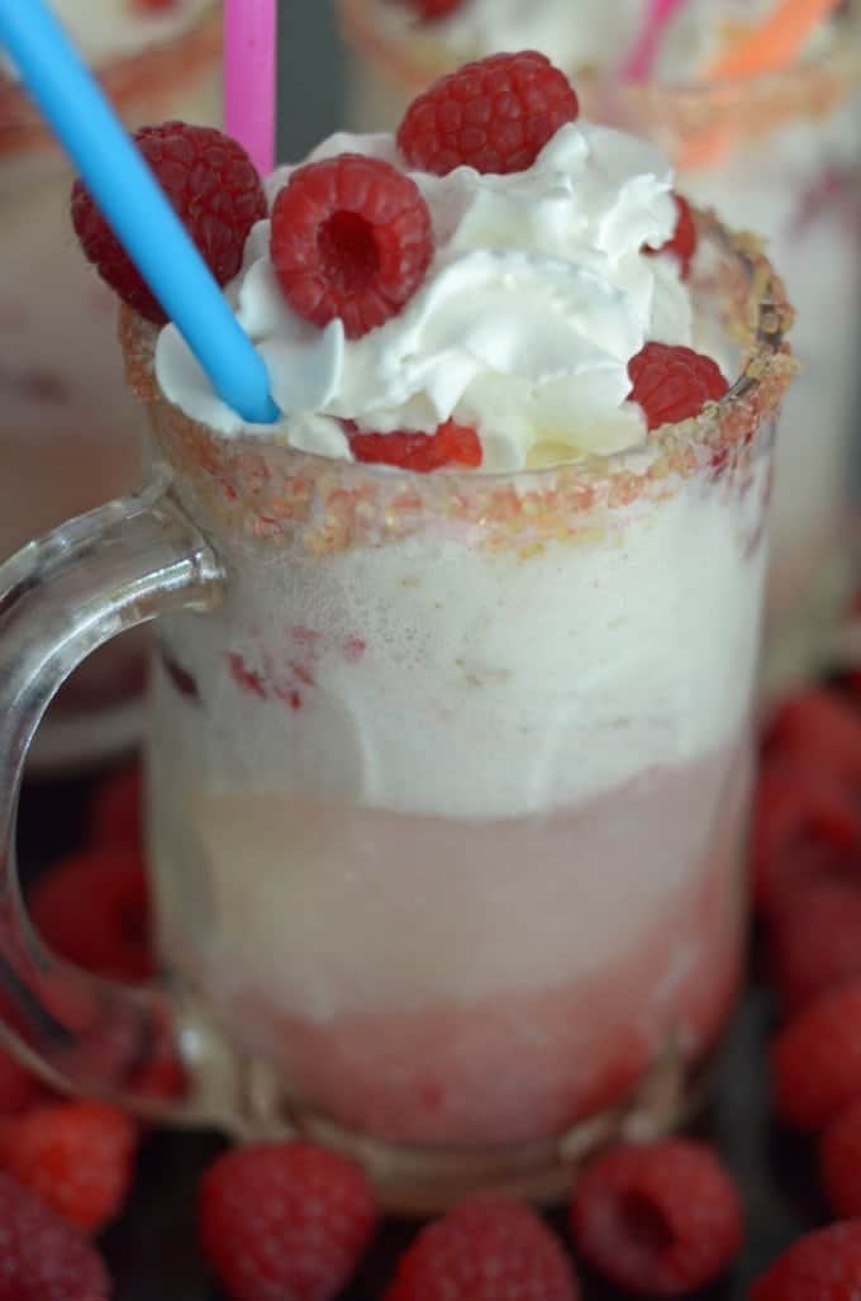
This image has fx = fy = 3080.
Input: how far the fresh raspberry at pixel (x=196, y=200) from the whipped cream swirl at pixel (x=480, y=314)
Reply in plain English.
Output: Straight-line distance, the fresh raspberry at pixel (x=196, y=200) to the whipped cream swirl at pixel (x=480, y=314): 36 mm.
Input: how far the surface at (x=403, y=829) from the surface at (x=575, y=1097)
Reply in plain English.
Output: Straight-line distance, the surface at (x=403, y=829) to the surface at (x=575, y=1097): 52 mm.
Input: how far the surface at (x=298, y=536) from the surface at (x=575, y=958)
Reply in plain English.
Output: Straight-line distance, the surface at (x=298, y=536) to the surface at (x=575, y=958): 73 mm.
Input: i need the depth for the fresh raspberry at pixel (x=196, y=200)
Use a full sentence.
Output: The depth of the fresh raspberry at pixel (x=196, y=200) is 363 mm.
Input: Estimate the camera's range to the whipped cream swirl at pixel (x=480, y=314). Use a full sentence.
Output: In camera coordinates, the whipped cream swirl at pixel (x=480, y=314) has a depth of 358 mm.
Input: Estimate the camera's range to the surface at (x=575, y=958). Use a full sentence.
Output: The photo places the surface at (x=575, y=958) at a depth of 394 mm.
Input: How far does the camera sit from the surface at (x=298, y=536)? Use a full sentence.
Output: In camera coordinates, the surface at (x=298, y=536) has a depth of 356 mm.
